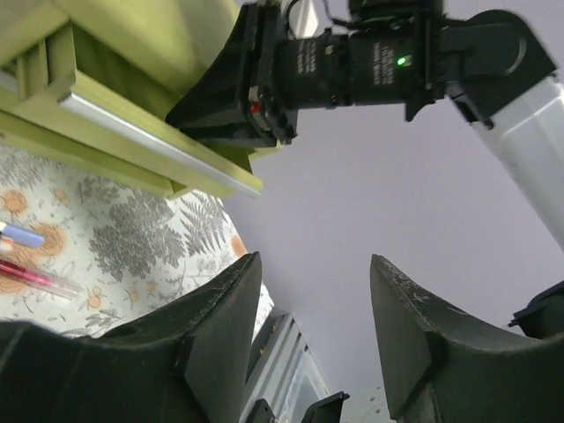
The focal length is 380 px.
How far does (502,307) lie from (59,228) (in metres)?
0.65

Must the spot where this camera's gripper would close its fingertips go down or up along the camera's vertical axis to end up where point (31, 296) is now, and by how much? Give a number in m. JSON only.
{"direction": "down", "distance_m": 0.046}

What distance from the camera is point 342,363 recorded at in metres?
0.72

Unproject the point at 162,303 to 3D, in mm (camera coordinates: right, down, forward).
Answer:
(-132, 103, 435)

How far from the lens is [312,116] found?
2.034ft

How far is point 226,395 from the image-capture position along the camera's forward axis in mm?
94

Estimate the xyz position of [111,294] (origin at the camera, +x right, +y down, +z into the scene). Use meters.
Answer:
(-0.163, 0.080, 0.380)

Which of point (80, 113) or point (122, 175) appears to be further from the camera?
point (122, 175)

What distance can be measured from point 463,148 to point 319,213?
0.26 m

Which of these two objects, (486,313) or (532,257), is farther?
(486,313)

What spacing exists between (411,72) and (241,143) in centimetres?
15.5

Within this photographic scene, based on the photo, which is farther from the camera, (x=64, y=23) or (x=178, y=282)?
(x=178, y=282)

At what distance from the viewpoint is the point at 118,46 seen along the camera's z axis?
0.28 m

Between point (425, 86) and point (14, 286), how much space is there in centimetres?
34.3

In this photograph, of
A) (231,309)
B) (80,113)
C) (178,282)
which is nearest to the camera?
(231,309)

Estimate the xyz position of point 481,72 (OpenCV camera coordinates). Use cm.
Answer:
(13.7, -9.5, 24.7)

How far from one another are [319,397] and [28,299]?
528 mm

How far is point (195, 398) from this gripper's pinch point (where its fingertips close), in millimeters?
84

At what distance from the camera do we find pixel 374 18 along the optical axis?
0.914ft

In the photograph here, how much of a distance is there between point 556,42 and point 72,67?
58.2 cm

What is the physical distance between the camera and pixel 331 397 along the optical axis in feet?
1.34

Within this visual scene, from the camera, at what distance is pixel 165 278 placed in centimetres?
45.6

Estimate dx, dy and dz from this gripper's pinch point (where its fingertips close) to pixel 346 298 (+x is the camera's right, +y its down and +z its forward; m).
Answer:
(0.107, 0.138, 0.536)

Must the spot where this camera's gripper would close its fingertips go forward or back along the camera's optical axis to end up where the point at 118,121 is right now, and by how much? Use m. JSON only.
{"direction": "forward", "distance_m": 0.115}

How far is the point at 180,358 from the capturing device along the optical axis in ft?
0.21

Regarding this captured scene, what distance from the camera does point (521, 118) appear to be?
0.25 m

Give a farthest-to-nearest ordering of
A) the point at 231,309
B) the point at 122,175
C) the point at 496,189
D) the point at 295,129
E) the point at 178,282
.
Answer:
the point at 496,189, the point at 178,282, the point at 122,175, the point at 295,129, the point at 231,309
